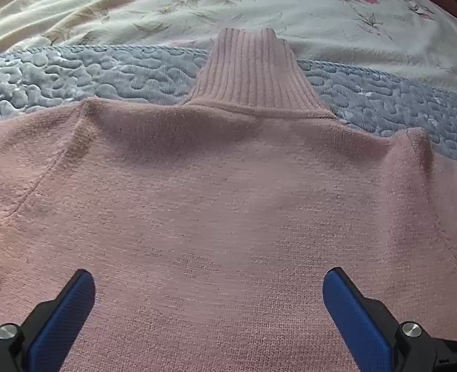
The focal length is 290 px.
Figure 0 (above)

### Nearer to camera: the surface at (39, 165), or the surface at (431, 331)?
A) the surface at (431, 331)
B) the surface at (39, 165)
A

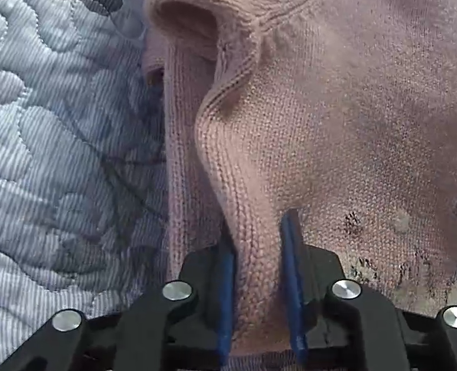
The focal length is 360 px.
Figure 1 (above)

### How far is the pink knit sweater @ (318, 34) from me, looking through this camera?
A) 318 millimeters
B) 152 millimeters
B

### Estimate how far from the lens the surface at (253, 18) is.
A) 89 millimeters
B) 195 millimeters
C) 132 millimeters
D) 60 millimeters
C

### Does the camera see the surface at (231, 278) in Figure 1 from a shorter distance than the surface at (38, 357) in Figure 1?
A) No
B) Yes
A

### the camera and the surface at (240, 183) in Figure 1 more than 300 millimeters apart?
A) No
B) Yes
A

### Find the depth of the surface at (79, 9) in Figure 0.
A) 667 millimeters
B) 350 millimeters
B

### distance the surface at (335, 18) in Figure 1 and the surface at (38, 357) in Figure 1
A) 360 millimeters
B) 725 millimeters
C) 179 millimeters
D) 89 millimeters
C

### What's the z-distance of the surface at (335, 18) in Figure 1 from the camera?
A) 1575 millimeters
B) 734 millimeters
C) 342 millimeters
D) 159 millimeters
D

